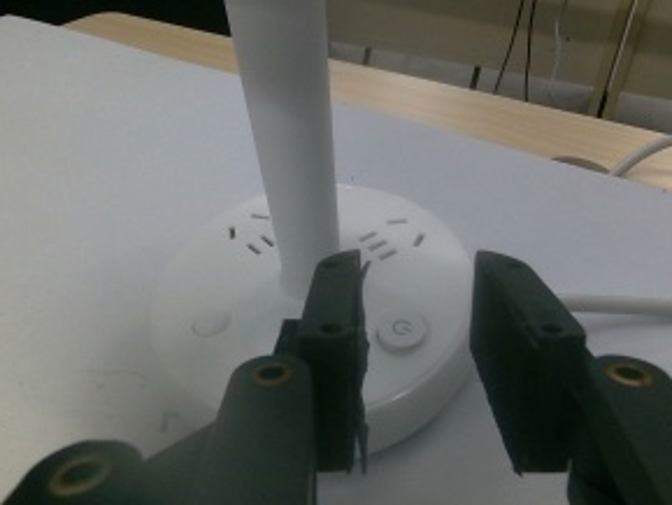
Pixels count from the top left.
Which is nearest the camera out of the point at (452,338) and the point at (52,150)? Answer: The point at (452,338)
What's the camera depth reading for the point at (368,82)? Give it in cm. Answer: 40.7 cm
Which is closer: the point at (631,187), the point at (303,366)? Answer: The point at (303,366)
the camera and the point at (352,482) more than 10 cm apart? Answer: Yes
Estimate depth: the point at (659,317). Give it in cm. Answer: 18.9 cm
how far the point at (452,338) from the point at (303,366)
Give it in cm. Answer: 9.1 cm
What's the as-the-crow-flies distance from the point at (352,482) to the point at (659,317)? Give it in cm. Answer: 13.5 cm
